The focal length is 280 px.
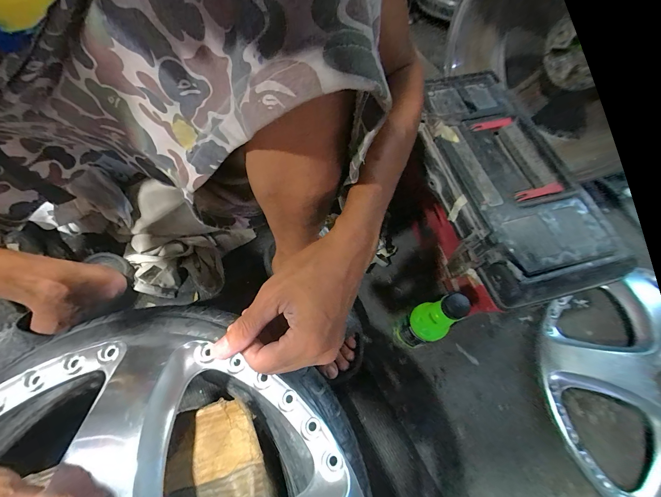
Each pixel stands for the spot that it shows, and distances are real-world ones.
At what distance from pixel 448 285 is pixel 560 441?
0.286 meters

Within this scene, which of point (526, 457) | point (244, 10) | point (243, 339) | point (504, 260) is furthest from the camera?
point (526, 457)

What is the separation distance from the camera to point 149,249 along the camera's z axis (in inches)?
20.66

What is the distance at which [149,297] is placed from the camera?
0.529 meters

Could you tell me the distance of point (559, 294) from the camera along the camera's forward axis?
0.346 m

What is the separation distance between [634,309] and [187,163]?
72.8cm

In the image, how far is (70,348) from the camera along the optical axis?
1.106ft

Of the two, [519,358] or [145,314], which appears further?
[519,358]

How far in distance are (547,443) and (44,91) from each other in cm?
76.7

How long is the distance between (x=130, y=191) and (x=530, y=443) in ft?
2.615

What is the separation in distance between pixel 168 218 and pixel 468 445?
0.636m

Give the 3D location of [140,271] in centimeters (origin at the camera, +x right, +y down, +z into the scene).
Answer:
(-34.5, 4.2, 50.9)

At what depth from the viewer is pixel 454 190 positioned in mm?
426

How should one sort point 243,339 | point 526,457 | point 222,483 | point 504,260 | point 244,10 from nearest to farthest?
1. point 244,10
2. point 243,339
3. point 222,483
4. point 504,260
5. point 526,457

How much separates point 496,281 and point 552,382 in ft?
0.817

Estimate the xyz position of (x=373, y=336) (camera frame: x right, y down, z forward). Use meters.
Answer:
(0.080, 0.162, 0.515)

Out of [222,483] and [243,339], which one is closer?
[243,339]

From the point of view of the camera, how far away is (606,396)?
0.455 metres

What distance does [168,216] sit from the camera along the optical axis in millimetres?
516

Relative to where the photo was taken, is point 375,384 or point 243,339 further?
point 375,384

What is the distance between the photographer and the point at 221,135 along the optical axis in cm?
20.4

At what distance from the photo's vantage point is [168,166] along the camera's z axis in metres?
0.270

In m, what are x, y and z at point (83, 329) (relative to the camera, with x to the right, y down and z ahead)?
(-0.311, 0.102, 0.353)
